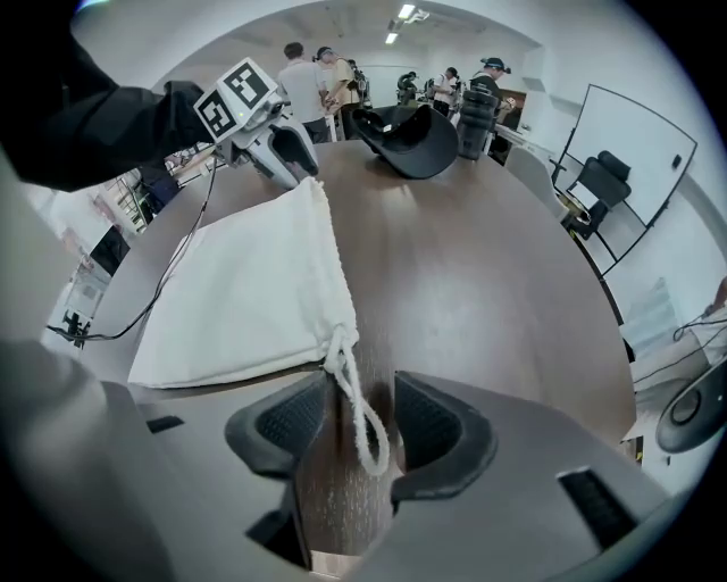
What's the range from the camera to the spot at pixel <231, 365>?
Estimated at 11.4 cm.
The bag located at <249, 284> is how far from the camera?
Looks like 14.9 cm.
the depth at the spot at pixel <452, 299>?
About 14.9 cm.
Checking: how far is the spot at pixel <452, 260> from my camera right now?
Estimated at 17.3 cm.
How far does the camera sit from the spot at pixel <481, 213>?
Roughly 22.2 cm from the viewpoint.
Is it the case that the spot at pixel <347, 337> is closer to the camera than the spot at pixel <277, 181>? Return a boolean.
True
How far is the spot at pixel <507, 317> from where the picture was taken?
It's about 13.3 cm away.
